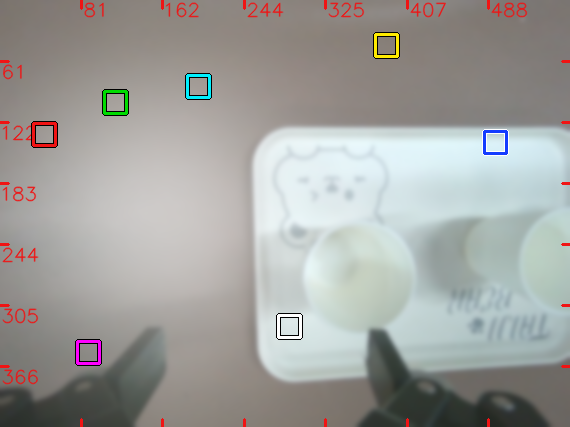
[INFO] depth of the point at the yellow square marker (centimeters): 31.1
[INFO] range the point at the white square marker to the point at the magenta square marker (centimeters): 17.7
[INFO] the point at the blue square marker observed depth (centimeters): 32.1
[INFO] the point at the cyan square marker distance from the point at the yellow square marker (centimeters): 17.2
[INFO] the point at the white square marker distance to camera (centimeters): 30.9
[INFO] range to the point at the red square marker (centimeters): 28.9
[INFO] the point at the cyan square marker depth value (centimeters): 29.8
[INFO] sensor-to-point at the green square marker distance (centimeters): 29.3
